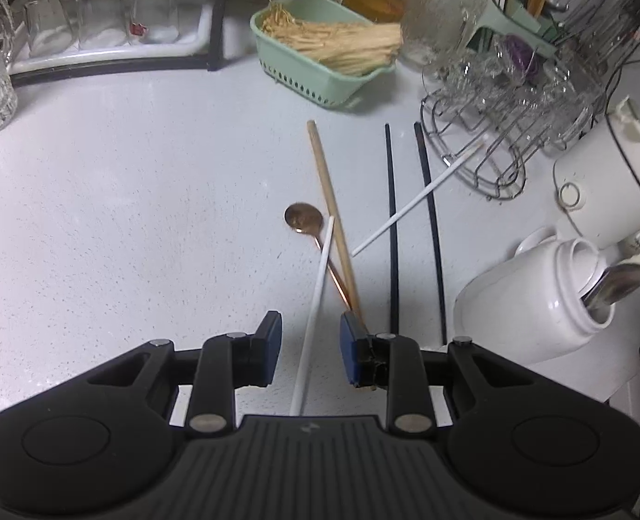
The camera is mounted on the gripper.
Q1. What's the spatial distance between the wooden chopstick at <333, 212> and the spot at <403, 105>?
Options: 19 centimeters | 77 centimeters | 38 centimeters
A1. 19 centimeters

Q2. Which is nearer in depth, the wooden chopstick at <333, 212> or the spot at <306, 339>?
Options: the spot at <306, 339> | the wooden chopstick at <333, 212>
A2. the spot at <306, 339>

Q3. From this vantage point, how far off is the spot at <197, 198>?
Options: 26 centimeters | 46 centimeters | 15 centimeters | 81 centimeters
A3. 26 centimeters

Q4. Please estimate how far the copper spoon at <303, 219> lies from the white chopstick at <315, 314>.
Options: 8 centimeters | 4 centimeters | 17 centimeters | 2 centimeters
A4. 8 centimeters

Q5. what is distance between the spot at <147, 313> and the spot at <197, 198>
Options: 5 centimeters | 21 centimeters | 45 centimeters | 10 centimeters
A5. 10 centimeters

Q6. The spot at <403, 105> and the copper spoon at <303, 219>: which one is nearer to the camera?
Options: the copper spoon at <303, 219> | the spot at <403, 105>
A6. the copper spoon at <303, 219>

Q7. Is it the case that the spot at <376, 124> lies farther from the camera than the white chopstick at <315, 314>?
Options: Yes | No
A7. Yes

